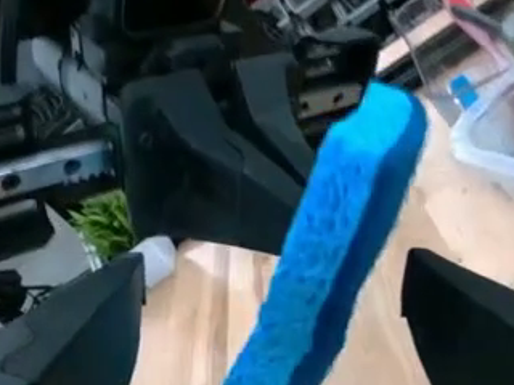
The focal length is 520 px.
> I'm teleoperating. How do I nudge the gripper in its own frame to get to the blue sponge, in centimetres?
right: 1.3; up: 3.1; back: 1.8
